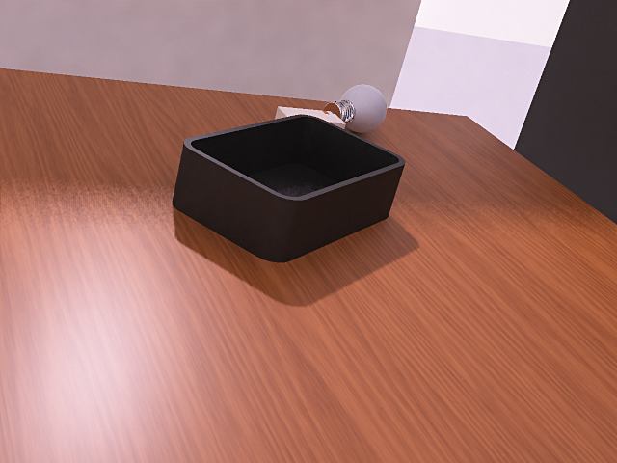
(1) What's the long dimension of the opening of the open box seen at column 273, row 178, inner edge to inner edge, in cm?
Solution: 18 centimeters
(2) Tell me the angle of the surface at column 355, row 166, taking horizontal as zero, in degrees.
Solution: 90°
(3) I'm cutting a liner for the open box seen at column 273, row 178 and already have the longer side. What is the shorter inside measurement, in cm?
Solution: 11 centimeters
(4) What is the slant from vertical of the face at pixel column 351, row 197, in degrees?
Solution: 0°
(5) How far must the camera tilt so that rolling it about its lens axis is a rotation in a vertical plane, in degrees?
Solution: 25°
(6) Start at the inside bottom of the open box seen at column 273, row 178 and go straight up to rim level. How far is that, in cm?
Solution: 5 centimeters
